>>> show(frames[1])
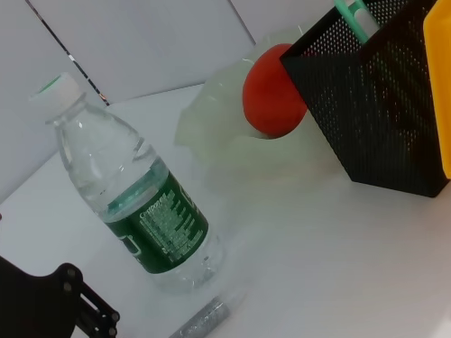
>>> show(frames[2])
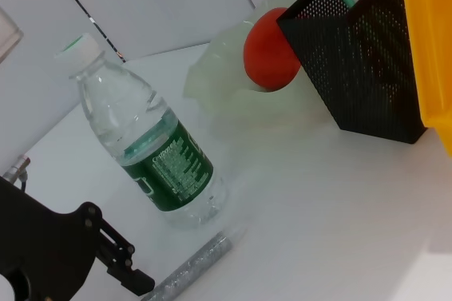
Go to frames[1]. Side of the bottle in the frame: left.
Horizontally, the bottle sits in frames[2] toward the left.
